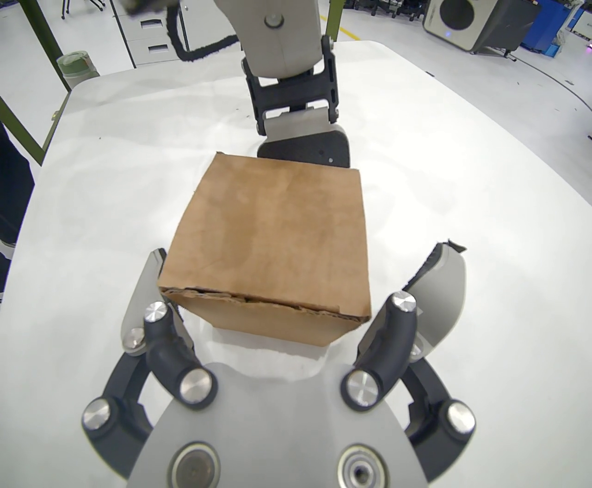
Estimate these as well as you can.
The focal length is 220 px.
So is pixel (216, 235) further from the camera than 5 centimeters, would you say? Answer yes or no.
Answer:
Yes
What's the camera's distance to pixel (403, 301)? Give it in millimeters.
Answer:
Roughly 72 millimeters from the viewpoint.
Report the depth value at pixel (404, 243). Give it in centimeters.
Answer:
That's 18.7 centimeters.
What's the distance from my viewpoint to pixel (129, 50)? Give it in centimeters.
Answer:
That's 132.0 centimeters.
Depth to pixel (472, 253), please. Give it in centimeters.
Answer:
18.2 centimeters from the camera.
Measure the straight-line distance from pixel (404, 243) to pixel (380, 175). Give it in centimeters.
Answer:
They're about 8.3 centimeters apart.
